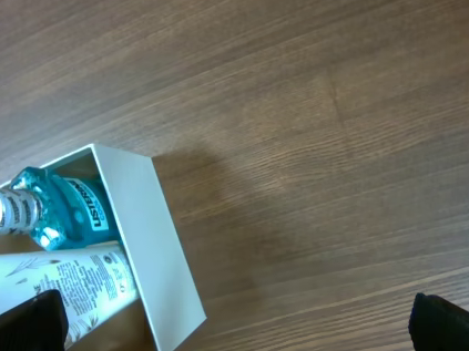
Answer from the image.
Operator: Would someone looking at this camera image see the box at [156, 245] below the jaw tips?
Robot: No.
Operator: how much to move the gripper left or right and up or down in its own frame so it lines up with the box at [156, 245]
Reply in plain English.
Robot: It's 8.5 cm left and 12.5 cm down.
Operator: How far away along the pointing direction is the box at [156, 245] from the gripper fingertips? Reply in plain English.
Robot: Something like 20.5 cm.
